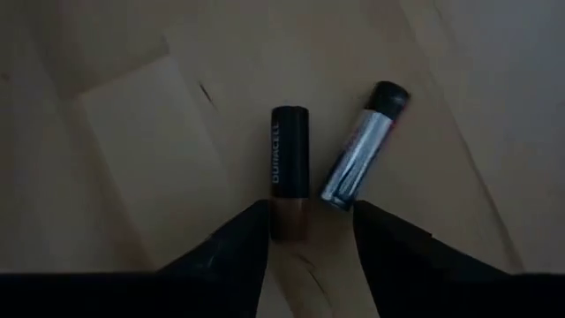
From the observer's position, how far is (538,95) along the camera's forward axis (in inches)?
4.49

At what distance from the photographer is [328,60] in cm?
11.2

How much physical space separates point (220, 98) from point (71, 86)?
57 mm

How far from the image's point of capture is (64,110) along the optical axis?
0.353 feet

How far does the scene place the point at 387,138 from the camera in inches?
4.37

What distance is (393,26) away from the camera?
113mm

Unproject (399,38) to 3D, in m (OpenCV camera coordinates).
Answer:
(0.046, -0.049, 0.113)

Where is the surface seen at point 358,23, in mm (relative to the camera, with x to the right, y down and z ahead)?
(30, -54, 112)

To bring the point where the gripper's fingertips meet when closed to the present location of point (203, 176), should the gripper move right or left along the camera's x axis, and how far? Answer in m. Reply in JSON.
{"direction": "left", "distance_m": 0.041}

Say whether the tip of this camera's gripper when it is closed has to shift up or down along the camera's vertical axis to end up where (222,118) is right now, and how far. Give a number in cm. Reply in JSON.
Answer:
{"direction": "up", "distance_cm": 3.5}

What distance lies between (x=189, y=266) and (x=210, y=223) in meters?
0.051

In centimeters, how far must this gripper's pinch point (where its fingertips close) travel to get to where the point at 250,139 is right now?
3.6

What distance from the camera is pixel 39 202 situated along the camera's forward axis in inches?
4.17

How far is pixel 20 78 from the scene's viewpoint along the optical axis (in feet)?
0.352

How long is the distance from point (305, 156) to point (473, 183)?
0.230ft

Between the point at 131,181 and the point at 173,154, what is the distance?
0.061 feet

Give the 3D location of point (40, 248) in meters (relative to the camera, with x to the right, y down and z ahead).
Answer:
(-0.091, 0.032, 0.105)

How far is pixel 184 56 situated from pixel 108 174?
53 millimetres

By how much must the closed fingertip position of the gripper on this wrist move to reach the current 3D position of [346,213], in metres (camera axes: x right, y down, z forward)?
(0.013, 0.001, 0.000)

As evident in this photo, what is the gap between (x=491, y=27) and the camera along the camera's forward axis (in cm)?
11.4

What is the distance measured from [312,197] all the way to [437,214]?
0.163ft

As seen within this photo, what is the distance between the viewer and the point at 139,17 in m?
0.110
